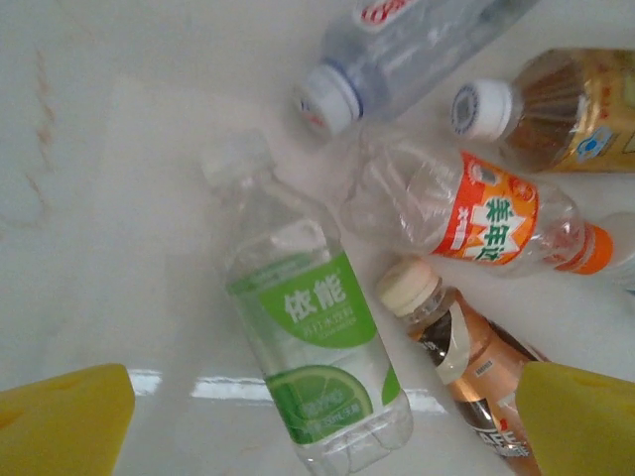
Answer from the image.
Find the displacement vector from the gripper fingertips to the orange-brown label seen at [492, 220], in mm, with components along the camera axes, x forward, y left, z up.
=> (84, -78, 43)
